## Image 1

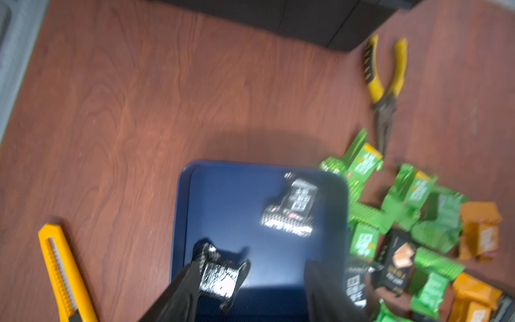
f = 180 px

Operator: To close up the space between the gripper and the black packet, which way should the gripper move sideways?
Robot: Right.
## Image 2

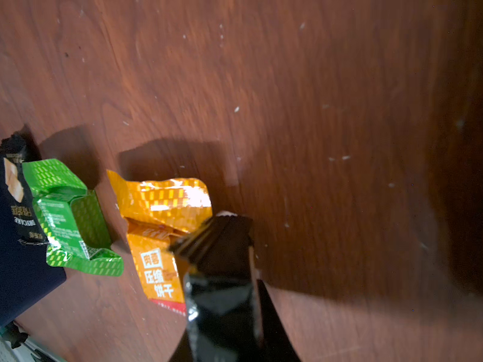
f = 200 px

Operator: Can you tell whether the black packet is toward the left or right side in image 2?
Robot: Left.
